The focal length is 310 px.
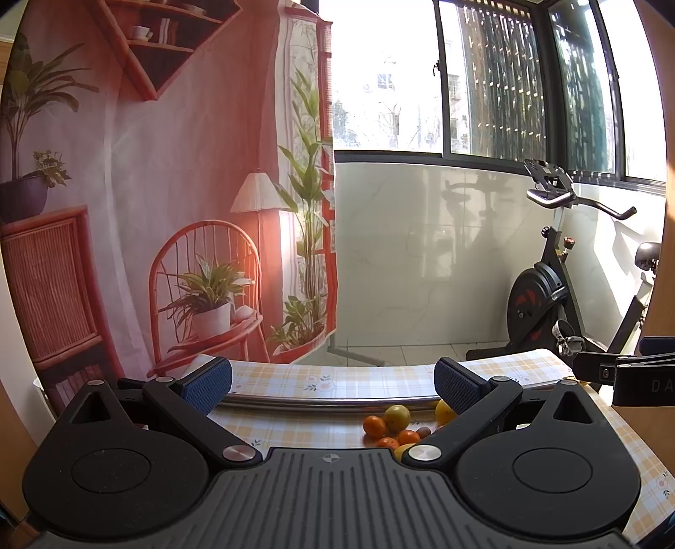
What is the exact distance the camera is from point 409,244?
5.124 feet

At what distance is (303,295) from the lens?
4.145 ft

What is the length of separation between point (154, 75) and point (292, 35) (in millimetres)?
644

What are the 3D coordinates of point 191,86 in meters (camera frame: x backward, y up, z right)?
(-0.651, 0.524, -0.369)

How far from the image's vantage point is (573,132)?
1.280m

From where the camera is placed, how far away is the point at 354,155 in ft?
4.988

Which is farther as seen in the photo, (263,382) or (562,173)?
(562,173)

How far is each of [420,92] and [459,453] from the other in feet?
5.891

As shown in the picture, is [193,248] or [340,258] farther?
[340,258]

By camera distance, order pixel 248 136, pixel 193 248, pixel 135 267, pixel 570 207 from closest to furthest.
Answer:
pixel 135 267 < pixel 193 248 < pixel 248 136 < pixel 570 207

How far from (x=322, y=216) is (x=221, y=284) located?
1.892 ft

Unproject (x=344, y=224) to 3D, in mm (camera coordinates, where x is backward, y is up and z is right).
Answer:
(-1527, 301, 61)

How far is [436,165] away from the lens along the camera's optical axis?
4.749ft

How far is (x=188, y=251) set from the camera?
30.28 inches

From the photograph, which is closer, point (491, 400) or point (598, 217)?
point (491, 400)

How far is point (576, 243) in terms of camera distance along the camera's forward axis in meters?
1.223

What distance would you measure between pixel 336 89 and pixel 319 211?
75.5cm

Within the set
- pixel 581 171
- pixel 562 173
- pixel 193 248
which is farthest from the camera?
pixel 581 171

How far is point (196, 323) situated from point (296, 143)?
71.6cm

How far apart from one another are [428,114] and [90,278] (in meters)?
1.664

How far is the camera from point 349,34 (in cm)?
130.9

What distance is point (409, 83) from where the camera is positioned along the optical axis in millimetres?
1411

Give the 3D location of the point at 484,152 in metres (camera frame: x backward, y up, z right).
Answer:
(-1.564, 0.777, 0.889)
